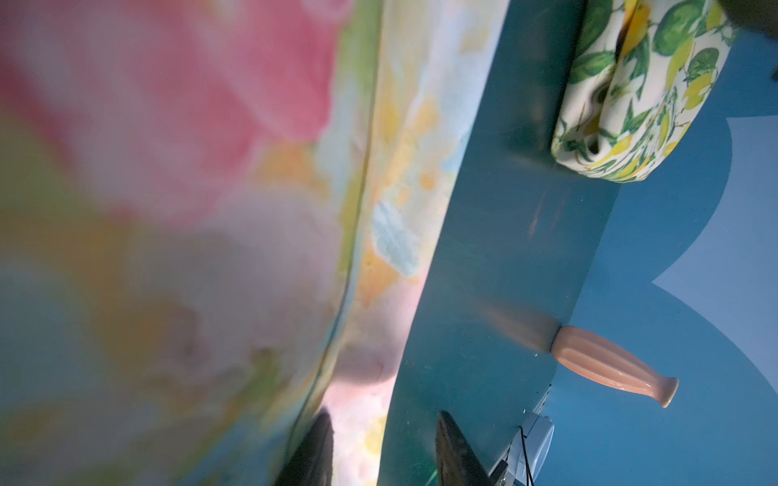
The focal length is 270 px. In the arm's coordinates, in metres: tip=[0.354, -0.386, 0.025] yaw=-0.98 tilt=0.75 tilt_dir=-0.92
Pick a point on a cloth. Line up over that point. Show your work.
Cloth: pixel (652, 49)
Spot straight below the gripper: (360, 398)
Offset right in the picture ~ 0.148 m
Offset up in the picture ~ 0.117 m
Picture right, in the arm's axes = (cos(yaw), sin(yaw)) = (cos(-0.98), sin(-0.98)) = (0.557, -0.830)
Picture up, in the arm's axes = (-sin(yaw), cos(yaw)) = (0.830, 0.557)
Move = offset right * picture right + offset up * picture up = 0.148 * (0.557, -0.830) + 0.117 * (0.830, 0.557) = (0.180, -0.058) m
Goal = tip + move = (0.354, -0.386) + (0.180, -0.058) = (0.534, -0.444) m
Distance to move = sqrt(0.180**2 + (-0.058)**2) = 0.189 m
Lined up to begin with (within 0.02 m)? 0.189 >= 0.02, so no
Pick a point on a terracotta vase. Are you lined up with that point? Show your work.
Terracotta vase: pixel (582, 351)
Spot straight below the gripper: (360, 398)
Offset right in the picture ~ 0.358 m
Offset up in the picture ~ -0.173 m (measured parallel to the ground, though from here the point appears above the landing spot)
Picture right, in the arm's axes = (cos(yaw), sin(yaw)) = (cos(-0.98), sin(-0.98)) = (0.557, -0.830)
Picture up, in the arm's axes = (-sin(yaw), cos(yaw)) = (0.830, 0.557)
Move = offset right * picture right + offset up * picture up = 0.358 * (0.557, -0.830) + (-0.173) * (0.830, 0.557) = (0.056, -0.394) m
Goal = tip + move = (0.354, -0.386) + (0.056, -0.394) = (0.410, -0.780) m
Distance to move = sqrt(0.056**2 + (-0.394)**2) = 0.398 m
Lined up (within 0.02 m)? 0.398 >= 0.02, so no
